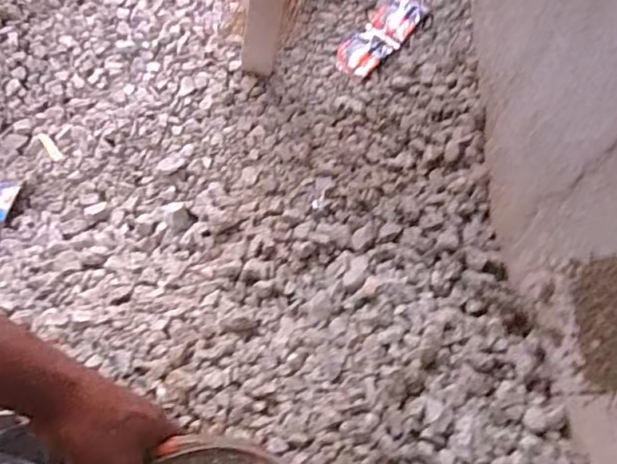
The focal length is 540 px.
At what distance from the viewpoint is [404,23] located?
1.152 metres

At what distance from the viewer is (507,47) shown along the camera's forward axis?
0.878 metres

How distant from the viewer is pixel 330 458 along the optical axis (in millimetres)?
611

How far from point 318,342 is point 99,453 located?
1.218ft

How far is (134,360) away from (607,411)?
1.775 feet

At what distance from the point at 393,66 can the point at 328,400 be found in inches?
28.71

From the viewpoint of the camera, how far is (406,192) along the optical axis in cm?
95.9

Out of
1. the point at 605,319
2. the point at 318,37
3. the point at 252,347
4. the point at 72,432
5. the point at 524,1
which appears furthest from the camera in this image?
the point at 318,37

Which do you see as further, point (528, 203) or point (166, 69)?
point (166, 69)

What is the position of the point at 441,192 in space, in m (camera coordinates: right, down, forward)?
(0.232, -0.069, 0.943)

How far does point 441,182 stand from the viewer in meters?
0.959

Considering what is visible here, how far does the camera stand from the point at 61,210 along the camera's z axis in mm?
956

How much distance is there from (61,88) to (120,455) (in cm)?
89.7

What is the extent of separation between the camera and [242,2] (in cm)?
120.2

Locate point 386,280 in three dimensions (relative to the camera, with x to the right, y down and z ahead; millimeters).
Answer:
(115, 71, 808)

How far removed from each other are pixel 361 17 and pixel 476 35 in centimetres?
26.1

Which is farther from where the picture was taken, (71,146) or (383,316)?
(71,146)

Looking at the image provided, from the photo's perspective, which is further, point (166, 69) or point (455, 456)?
point (166, 69)

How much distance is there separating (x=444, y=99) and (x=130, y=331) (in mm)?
698

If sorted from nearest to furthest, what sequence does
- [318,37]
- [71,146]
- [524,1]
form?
[524,1] → [71,146] → [318,37]

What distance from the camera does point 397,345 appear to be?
0.714 meters

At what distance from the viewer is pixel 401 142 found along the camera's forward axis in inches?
40.49

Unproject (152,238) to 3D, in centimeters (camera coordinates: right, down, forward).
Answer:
(-26.0, 1.0, 91.0)
